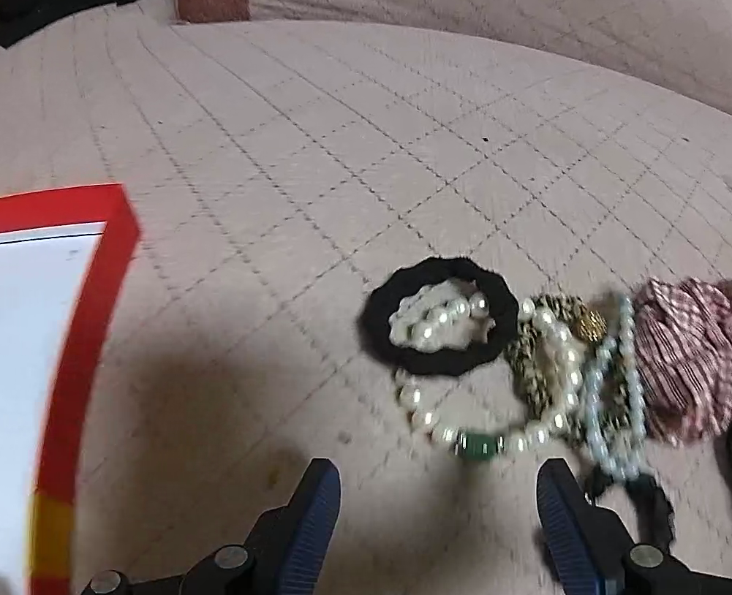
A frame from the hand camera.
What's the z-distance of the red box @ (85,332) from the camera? 14.4 centimeters.
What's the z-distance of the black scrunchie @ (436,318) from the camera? 17.2 centimeters.
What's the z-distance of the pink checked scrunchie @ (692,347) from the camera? 14.2 centimeters.
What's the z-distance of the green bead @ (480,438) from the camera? 14.4 centimeters.
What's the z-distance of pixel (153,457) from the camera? 13.9 centimeters.
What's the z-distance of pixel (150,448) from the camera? 14.1 centimeters.
